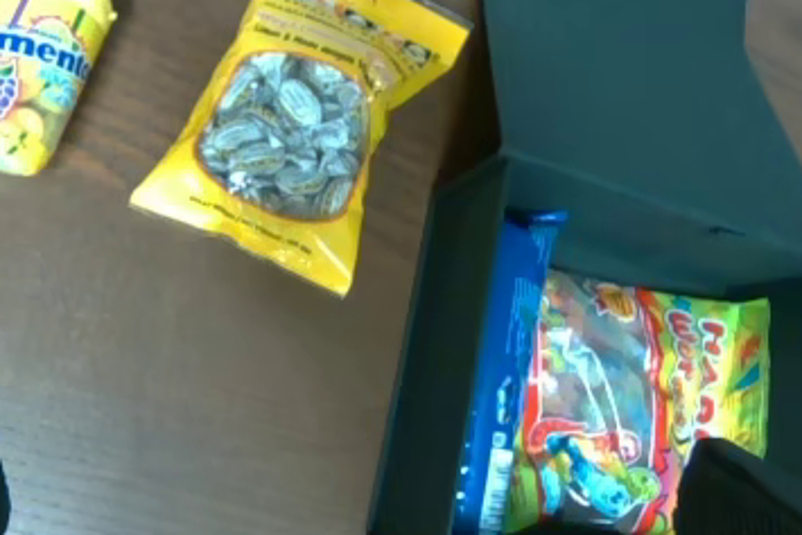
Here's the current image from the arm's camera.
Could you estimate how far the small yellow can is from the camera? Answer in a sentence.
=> The camera sees the small yellow can at a depth of 0.300 m.
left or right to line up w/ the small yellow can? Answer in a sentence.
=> To center on the small yellow can, the arm must translate left.
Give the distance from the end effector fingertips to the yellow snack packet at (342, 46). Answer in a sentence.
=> Distance from the claw tips to the yellow snack packet at (342, 46) is estimated at 0.295 m.
